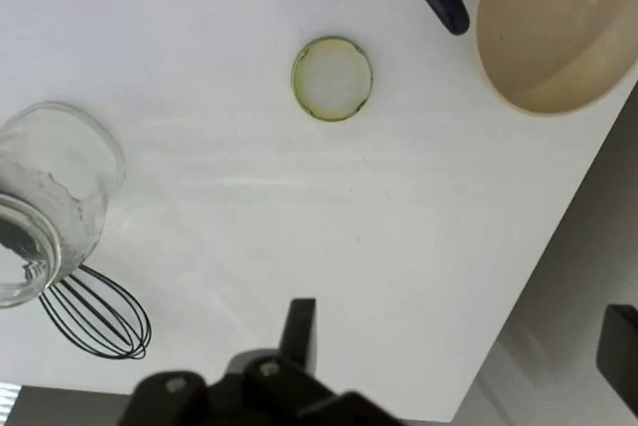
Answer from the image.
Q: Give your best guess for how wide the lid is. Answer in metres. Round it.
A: Just about 0.07 metres.
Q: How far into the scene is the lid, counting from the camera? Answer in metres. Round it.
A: Maybe 0.43 metres.
